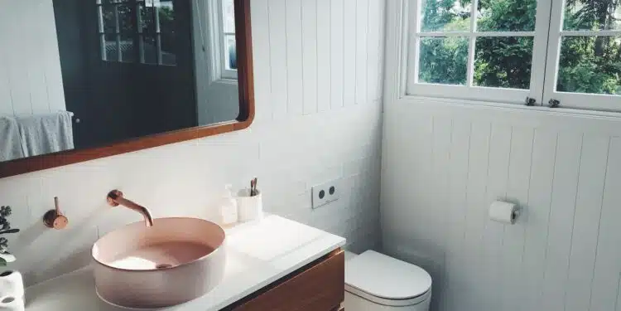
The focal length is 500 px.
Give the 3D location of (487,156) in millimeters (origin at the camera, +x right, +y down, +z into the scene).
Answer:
(794, 4, 2252)

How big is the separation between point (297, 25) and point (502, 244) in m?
1.34

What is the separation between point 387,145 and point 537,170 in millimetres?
752

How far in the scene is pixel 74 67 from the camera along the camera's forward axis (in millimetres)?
1407

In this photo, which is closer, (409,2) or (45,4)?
(45,4)

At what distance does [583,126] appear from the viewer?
6.43 feet

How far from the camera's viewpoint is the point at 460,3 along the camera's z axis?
2.29 m

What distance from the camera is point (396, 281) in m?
2.21

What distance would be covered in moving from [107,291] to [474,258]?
1713 millimetres

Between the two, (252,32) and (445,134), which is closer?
(252,32)

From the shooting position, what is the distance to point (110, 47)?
149 centimetres

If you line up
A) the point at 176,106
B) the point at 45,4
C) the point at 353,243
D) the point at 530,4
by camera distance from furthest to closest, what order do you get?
the point at 353,243 > the point at 530,4 > the point at 176,106 > the point at 45,4

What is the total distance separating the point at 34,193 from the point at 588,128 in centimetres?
194

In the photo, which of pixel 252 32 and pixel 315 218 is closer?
pixel 252 32

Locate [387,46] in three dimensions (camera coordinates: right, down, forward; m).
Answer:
(0.39, -0.54, 2.50)

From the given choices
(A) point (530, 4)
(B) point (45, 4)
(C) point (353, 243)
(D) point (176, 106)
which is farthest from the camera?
(C) point (353, 243)

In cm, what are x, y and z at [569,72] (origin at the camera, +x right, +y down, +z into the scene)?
(105, -34, 203)

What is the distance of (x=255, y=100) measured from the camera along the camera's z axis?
192cm

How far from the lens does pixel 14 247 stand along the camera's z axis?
4.50 ft

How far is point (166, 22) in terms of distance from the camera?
1.63 metres

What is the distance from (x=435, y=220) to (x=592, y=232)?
0.70 meters

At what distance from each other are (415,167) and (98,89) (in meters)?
1.57

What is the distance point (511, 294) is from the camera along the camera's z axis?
2.31 m
